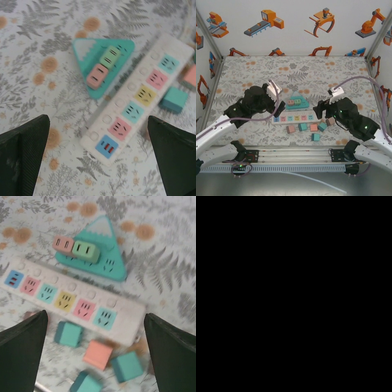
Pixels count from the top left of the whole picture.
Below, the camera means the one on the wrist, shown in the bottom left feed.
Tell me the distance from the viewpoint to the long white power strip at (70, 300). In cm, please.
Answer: Roughly 36.2 centimeters from the viewpoint.
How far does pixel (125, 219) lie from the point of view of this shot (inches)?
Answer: Its depth is about 16.8 inches.
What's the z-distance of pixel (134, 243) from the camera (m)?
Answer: About 0.406 meters from the camera.
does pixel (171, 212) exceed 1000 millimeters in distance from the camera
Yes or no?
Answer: no
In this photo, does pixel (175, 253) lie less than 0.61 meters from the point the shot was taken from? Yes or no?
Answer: yes
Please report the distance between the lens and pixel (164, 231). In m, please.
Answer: Around 0.403 meters.
